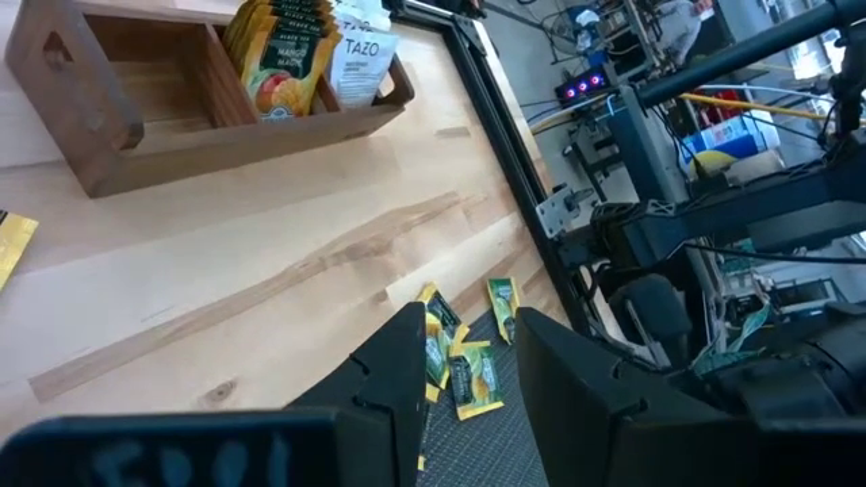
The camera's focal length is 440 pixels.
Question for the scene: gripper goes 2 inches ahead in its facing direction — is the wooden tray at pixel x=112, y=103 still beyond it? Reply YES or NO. YES.
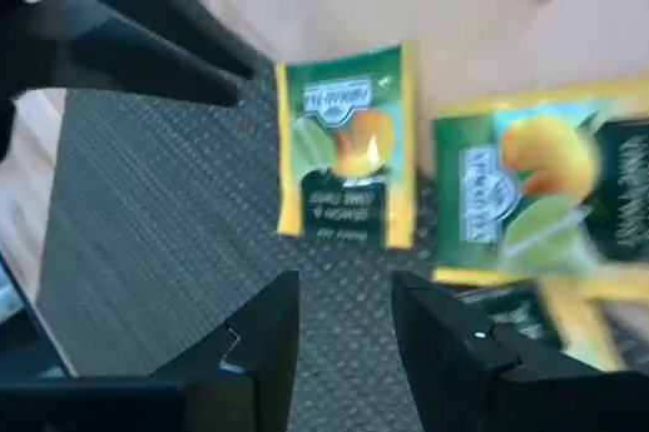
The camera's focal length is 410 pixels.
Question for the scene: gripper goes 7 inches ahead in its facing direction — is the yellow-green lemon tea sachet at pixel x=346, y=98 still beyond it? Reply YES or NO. NO.
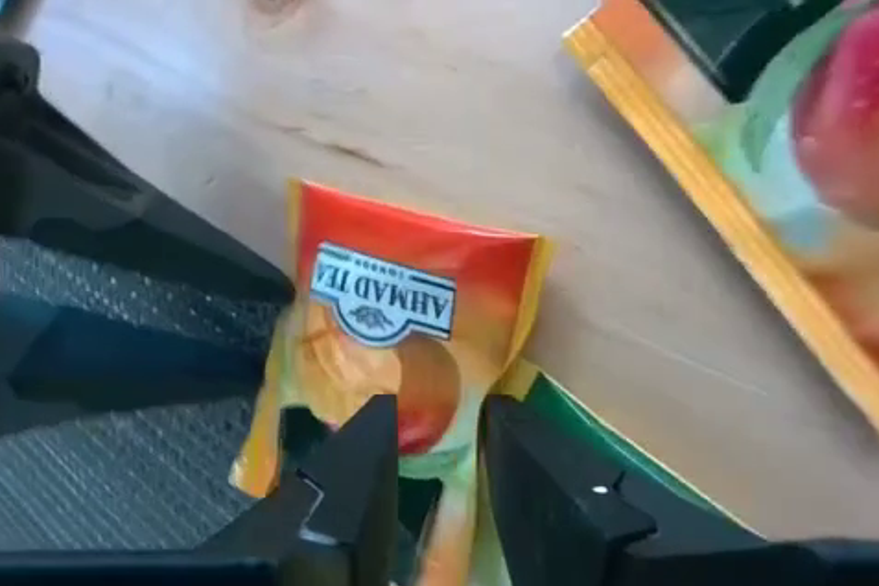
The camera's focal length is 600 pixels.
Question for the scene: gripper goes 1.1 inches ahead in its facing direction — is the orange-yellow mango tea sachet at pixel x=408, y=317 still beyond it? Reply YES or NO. NO.
